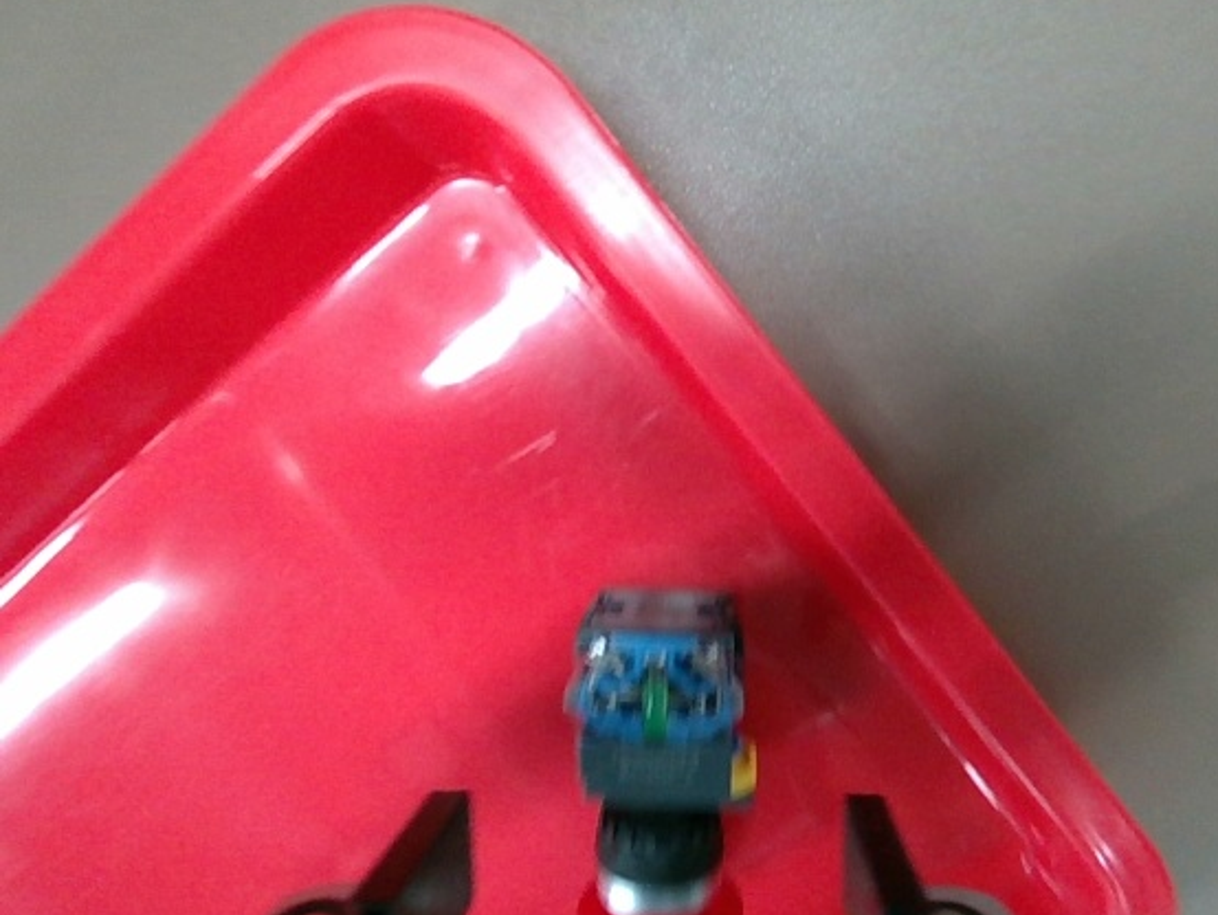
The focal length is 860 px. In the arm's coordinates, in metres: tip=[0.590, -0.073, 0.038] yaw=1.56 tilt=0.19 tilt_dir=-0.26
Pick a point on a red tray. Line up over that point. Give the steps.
Red tray: pixel (399, 381)
Where the gripper would land: (664, 783)
Offset right in the picture: about -0.060 m
Offset up in the picture: about 0.081 m
Picture right, in the arm's axes = (cos(yaw), sin(yaw)) = (cos(1.56), sin(1.56)) = (0.011, 1.000)
Picture up, in the arm's axes = (-sin(yaw), cos(yaw)) = (-1.000, 0.011)
Move = offset right * picture right + offset up * picture up = -0.060 * (0.011, 1.000) + 0.081 * (-1.000, 0.011) = (-0.082, -0.059) m
Goal = tip + move = (0.590, -0.073) + (-0.082, -0.059) = (0.508, -0.132) m
Distance to move = sqrt((-0.082)^2 + (-0.059)^2) = 0.101 m
Lined up already (within 0.02 m)? 0.101 >= 0.02, so no
